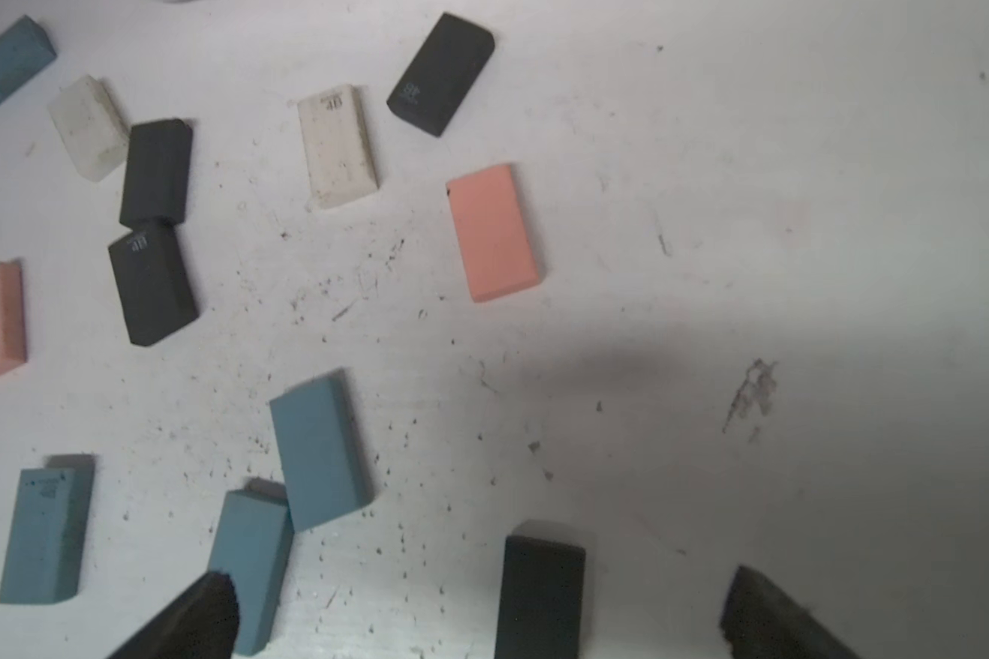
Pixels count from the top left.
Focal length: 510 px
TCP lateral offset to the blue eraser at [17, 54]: Left 0.23 metres.
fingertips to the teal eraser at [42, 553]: 0.19 metres.
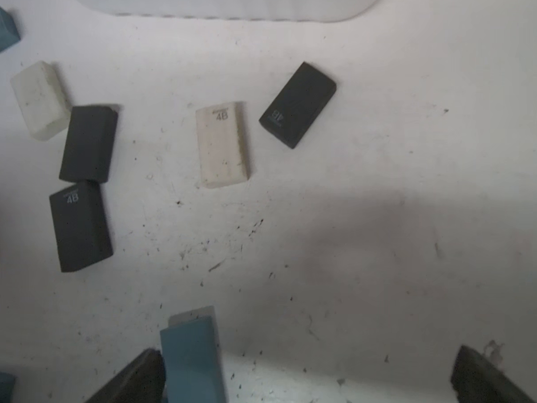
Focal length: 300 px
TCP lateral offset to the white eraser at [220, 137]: Left 0.05 metres.
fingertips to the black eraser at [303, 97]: 0.13 metres.
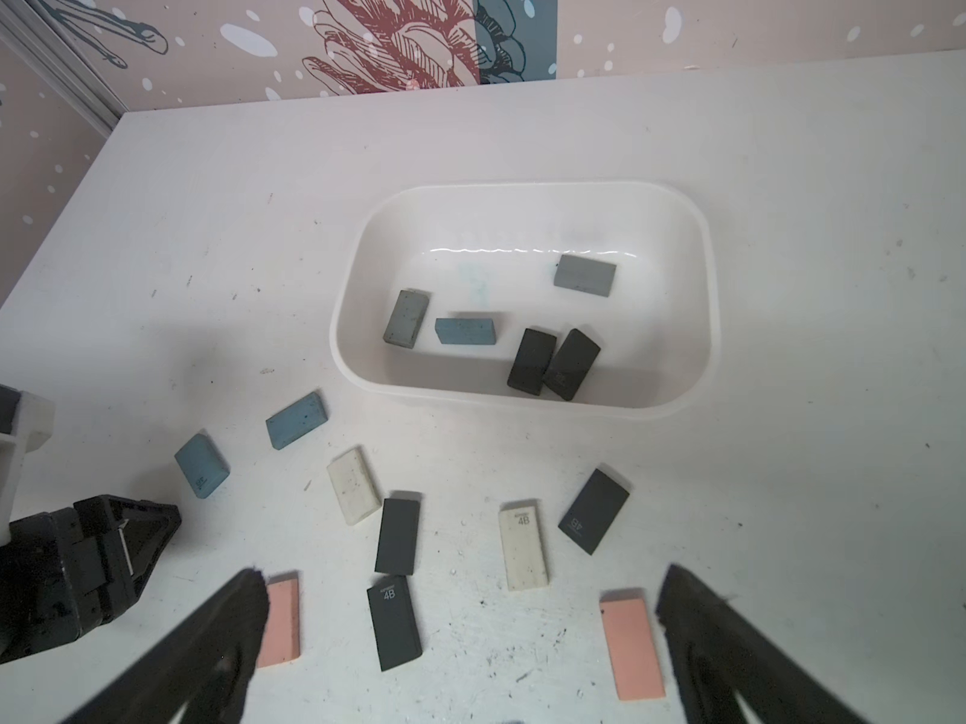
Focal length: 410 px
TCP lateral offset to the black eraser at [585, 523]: Right 0.08 metres.
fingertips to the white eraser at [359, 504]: 0.21 metres.
